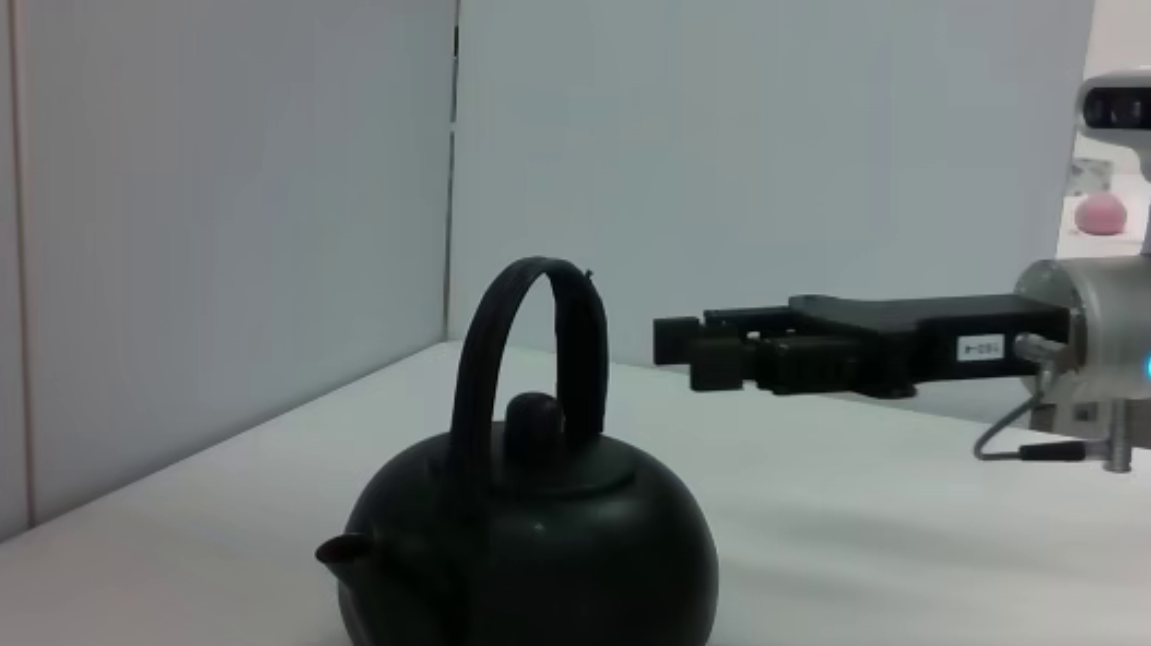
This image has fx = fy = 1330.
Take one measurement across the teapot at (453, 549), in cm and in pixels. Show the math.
Actual size ≈ 11.9 cm
Edge pixels: (338, 604), (650, 456)
Size in pixels = √((650 - 338)² + (604 - 456)²) = 345 px
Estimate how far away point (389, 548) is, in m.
0.418
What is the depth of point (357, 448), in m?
0.729
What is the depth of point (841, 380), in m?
0.481
